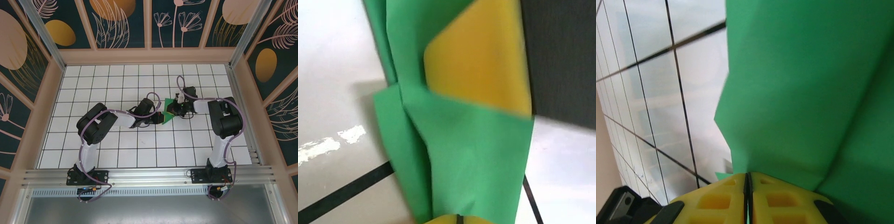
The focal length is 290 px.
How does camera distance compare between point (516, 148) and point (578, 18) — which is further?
point (516, 148)

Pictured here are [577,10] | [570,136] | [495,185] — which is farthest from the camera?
[570,136]

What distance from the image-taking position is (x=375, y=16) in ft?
0.302

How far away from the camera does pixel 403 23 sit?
9.7 centimetres

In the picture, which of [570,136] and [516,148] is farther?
[570,136]

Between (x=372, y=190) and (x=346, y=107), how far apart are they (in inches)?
0.99

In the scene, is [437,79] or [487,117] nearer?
[437,79]

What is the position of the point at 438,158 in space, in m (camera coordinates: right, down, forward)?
(-0.003, 0.016, 0.096)

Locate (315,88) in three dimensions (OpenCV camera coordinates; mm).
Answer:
(-36, -6, 79)

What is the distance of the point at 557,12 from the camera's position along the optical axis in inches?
2.47

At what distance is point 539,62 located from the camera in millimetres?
66

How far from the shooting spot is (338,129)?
8.1 cm

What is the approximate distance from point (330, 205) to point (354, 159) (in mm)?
14

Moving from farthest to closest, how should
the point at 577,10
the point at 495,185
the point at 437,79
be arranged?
the point at 495,185, the point at 437,79, the point at 577,10

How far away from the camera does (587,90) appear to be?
6.3 cm

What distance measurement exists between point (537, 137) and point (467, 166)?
0.051m

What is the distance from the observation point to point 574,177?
155 millimetres

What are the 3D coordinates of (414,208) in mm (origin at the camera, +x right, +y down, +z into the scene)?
(-10, 31, 91)

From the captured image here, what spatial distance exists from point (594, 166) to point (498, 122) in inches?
3.60

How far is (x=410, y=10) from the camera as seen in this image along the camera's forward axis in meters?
0.099

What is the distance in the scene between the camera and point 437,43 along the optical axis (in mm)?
85

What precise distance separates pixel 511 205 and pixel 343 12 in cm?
9.4
